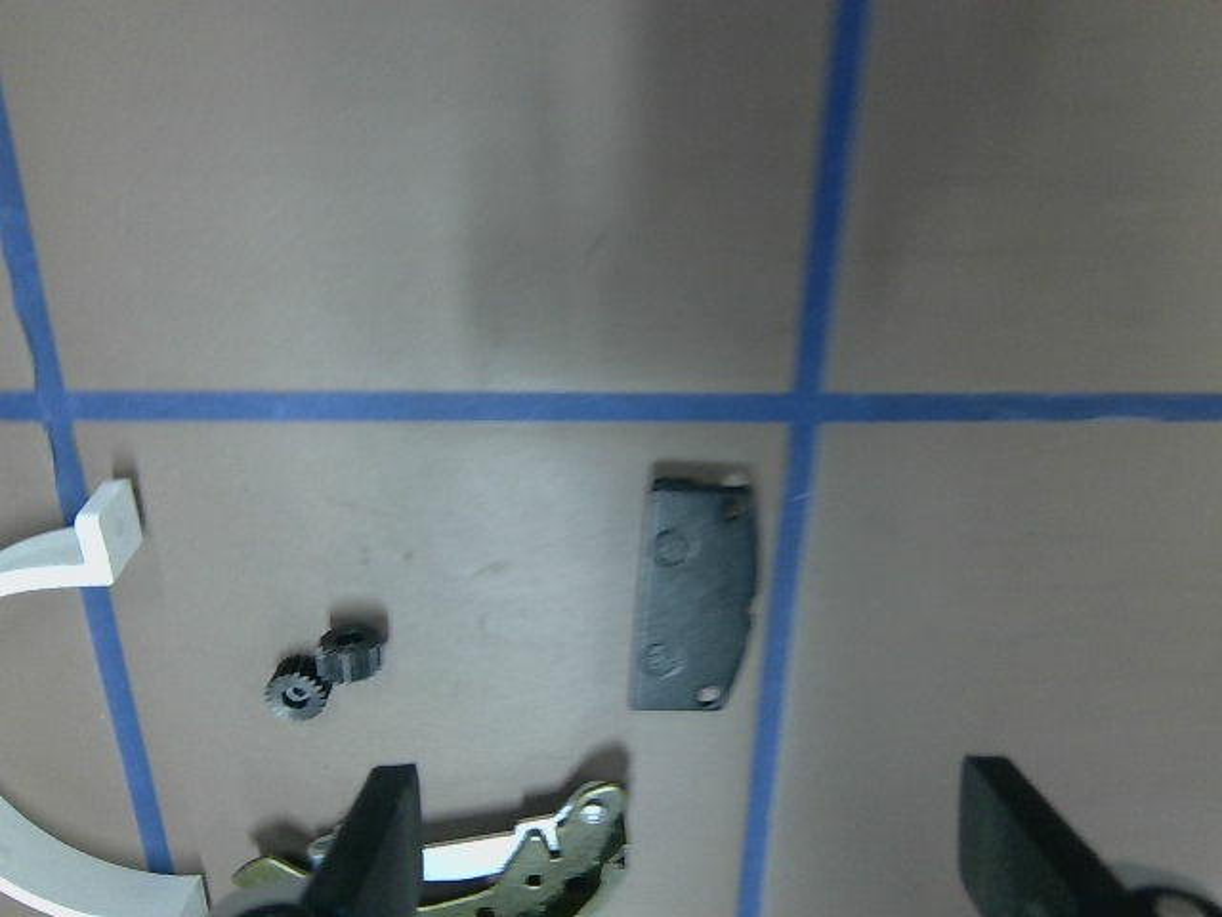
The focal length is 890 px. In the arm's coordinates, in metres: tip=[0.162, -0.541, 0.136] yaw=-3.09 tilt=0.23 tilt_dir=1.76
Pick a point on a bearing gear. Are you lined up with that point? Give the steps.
Bearing gear: pixel (296, 684)
Where the gripper would land: (639, 486)
Gap right in the picture ~ -0.122 m
Gap up in the picture ~ -0.067 m
Picture right, in the arm's axes = (cos(yaw), sin(yaw)) = (cos(-3.09), sin(-3.09)) = (-0.999, -0.052)
Picture up, in the arm's axes = (-sin(yaw), cos(yaw)) = (0.052, -0.999)
Move = gap right * picture right + gap up * picture up = -0.122 * (-0.999, -0.052) + (-0.067) * (0.052, -0.999) = (0.118, 0.073) m
Goal = tip + move = (0.162, -0.541) + (0.118, 0.073) = (0.280, -0.468) m
Distance to move = sqrt(0.118**2 + 0.073**2) = 0.139 m
Lined up (within 0.02 m)? 0.139 >= 0.02, so no
